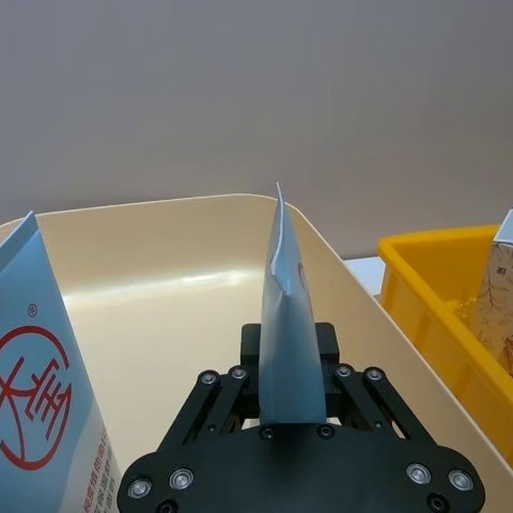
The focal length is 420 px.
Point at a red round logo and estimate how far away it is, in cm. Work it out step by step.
Location: (26, 389)
Edge pixels: (27, 326), (27, 469)
Span in pixels = 469 − 326 = 143 px
True span ≈ 3.7 cm
Depth = focal length × true span ÷ span in pixels = 420 × 3.7 ÷ 143 = 10.9 cm
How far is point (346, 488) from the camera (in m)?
0.111
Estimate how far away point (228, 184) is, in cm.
36.9
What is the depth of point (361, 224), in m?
0.426
